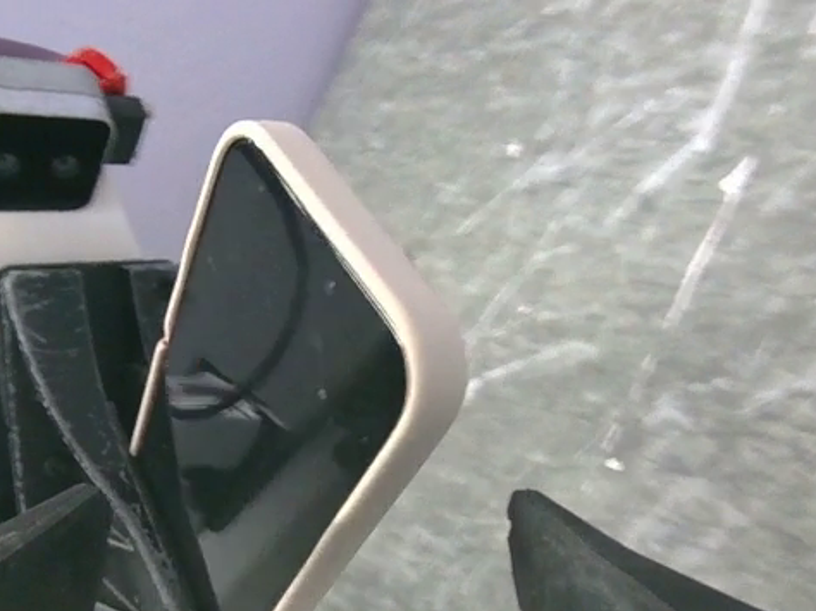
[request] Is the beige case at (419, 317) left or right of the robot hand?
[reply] right
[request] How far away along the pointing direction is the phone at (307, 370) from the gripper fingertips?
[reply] 1.5 cm
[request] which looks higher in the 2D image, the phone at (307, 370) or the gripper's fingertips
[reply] the phone at (307, 370)
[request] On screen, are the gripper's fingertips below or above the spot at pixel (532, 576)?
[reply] above
